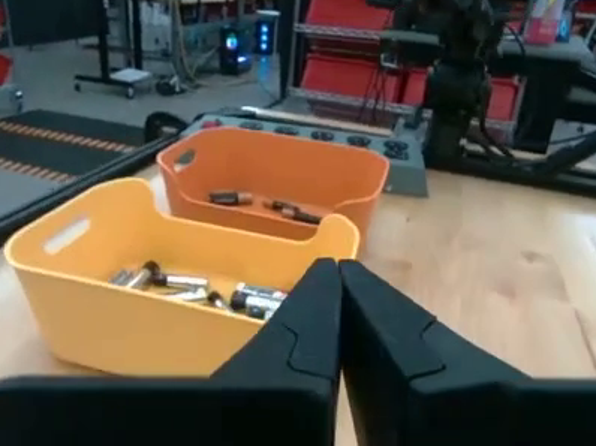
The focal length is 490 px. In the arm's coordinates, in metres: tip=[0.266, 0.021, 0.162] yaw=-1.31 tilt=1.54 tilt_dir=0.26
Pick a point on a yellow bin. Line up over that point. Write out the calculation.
Yellow bin: pixel (125, 331)
Where the gripper would land: below the image
Offset right in the image ≈ -0.099 m
Offset up in the image ≈ 0.129 m
Image right, in the arm's axes = (cos(yaw), sin(yaw)) = (cos(-1.31), sin(-1.31)) = (0.258, -0.966)
Image up, in the arm's axes = (-sin(yaw), cos(yaw)) = (0.966, 0.258)
Move = offset right * image right + offset up * image up = -0.099 * (0.258, -0.966) + 0.129 * (0.966, 0.258) = (0.099, 0.129) m
New position = tip + move = (0.266, 0.021) + (0.099, 0.129) = (0.365, 0.150) m
Distance to move = sqrt(0.099^2 + 0.129^2) = 0.163 m
Lined up to begin with (within 0.02 m)? 0.163 >= 0.02, so no
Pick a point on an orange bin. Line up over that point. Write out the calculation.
Orange bin: pixel (321, 175)
Where the gripper would land: below the image
Offset right in the image ≈ 0.020 m
Offset up in the image ≈ 0.405 m
Image right, in the arm's axes = (cos(yaw), sin(yaw)) = (cos(-1.31), sin(-1.31)) = (0.258, -0.966)
Image up, in the arm's axes = (-sin(yaw), cos(yaw)) = (0.966, 0.258)
Move = offset right * image right + offset up * image up = 0.020 * (0.258, -0.966) + 0.405 * (0.966, 0.258) = (0.396, 0.085) m
New position = tip + move = (0.266, 0.021) + (0.396, 0.085) = (0.662, 0.106) m
Distance to move = sqrt(0.396^2 + 0.085^2) = 0.405 m
Lined up to begin with (within 0.02 m)? 0.405 >= 0.02, so no
